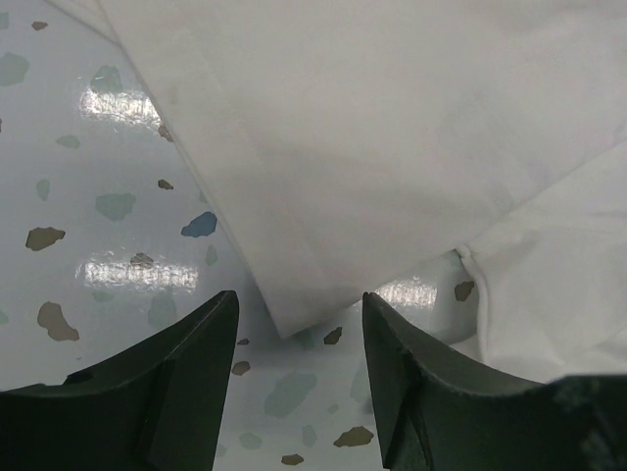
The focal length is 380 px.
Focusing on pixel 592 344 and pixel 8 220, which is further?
pixel 592 344

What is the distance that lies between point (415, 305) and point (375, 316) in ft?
0.212

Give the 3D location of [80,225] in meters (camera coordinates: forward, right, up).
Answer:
(0.152, -0.096, 0.005)

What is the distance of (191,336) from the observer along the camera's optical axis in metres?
0.098

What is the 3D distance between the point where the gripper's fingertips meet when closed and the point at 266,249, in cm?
2.9

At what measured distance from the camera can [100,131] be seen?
148 millimetres

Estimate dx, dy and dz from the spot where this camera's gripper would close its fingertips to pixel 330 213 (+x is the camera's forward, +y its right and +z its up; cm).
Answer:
(1.6, 1.3, 3.5)

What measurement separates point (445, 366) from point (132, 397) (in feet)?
0.196

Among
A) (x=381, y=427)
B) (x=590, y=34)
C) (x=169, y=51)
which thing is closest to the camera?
(x=381, y=427)

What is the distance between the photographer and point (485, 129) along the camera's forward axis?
0.550 feet

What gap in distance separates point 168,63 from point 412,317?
0.149m

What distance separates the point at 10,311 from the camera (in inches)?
6.04

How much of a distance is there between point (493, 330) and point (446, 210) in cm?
6.4

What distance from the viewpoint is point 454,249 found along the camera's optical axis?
6.87 inches

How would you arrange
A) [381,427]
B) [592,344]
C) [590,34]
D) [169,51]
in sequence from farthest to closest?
[592,344] → [590,34] → [169,51] → [381,427]

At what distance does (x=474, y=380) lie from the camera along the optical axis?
0.069 m

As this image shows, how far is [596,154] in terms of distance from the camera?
177 millimetres

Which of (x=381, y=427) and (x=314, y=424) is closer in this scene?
(x=381, y=427)

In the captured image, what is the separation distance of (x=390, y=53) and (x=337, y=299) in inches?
4.21

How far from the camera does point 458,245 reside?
0.572ft

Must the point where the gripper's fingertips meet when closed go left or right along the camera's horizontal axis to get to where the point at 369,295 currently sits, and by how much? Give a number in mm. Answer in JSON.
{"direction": "right", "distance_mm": 26}

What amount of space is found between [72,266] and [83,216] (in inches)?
0.83

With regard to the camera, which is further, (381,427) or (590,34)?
(590,34)

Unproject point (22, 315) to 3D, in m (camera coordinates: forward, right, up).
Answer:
(0.154, -0.122, -0.031)

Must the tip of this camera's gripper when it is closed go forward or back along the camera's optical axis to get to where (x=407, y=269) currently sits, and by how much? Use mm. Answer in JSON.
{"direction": "forward", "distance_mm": 25}

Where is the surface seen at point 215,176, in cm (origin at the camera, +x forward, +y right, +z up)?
(15.6, -4.3, 2.5)

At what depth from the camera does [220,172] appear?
0.156 m
